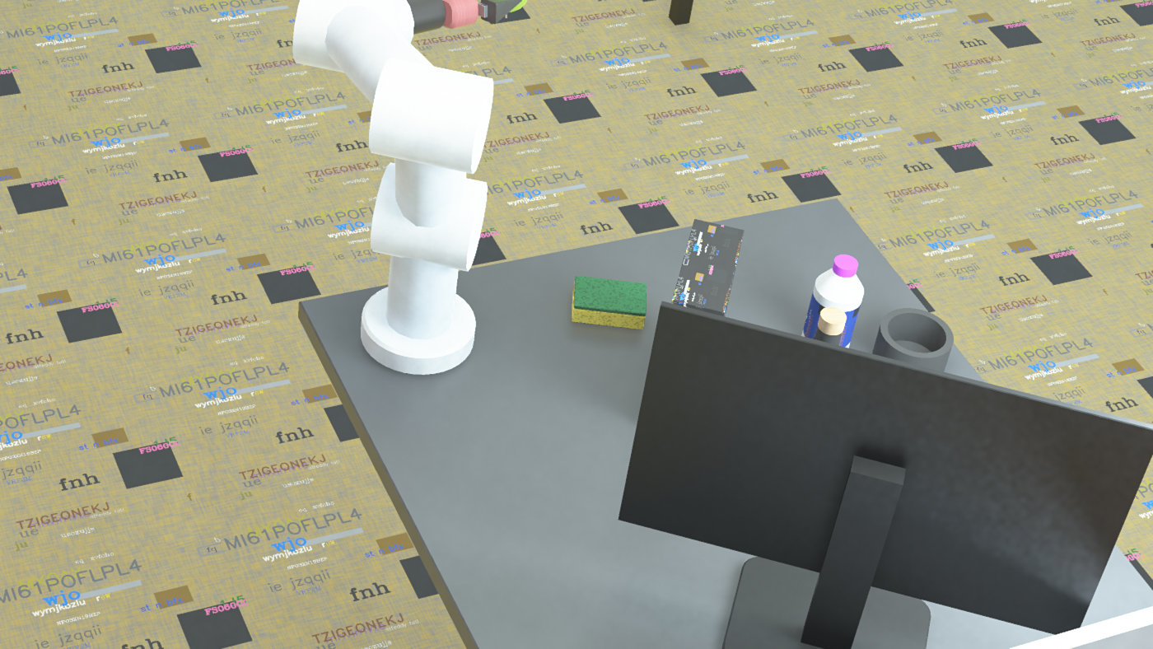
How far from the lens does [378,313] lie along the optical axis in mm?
2700

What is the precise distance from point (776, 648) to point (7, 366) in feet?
6.419

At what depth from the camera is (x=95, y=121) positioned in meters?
4.456

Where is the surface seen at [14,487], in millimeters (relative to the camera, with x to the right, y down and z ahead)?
(-948, 274, 3681)

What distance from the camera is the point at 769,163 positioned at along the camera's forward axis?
4.635 meters

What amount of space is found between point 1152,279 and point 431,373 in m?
2.282

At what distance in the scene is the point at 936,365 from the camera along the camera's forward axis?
276.2 centimetres

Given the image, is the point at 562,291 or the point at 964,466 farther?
the point at 562,291

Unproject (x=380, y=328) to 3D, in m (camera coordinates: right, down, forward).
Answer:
(-0.240, 0.005, 2.680)

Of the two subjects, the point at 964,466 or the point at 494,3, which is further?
the point at 494,3

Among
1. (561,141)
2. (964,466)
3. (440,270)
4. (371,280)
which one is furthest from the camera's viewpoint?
(561,141)

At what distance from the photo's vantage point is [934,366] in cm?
276.0

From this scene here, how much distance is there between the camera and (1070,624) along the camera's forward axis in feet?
7.670

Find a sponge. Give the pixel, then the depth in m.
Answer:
(609, 302), 2.778 m

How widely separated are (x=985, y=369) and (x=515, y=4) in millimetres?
1698

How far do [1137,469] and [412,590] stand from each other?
1.687m

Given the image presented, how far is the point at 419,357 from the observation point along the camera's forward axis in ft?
8.707

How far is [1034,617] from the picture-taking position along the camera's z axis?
7.688 feet
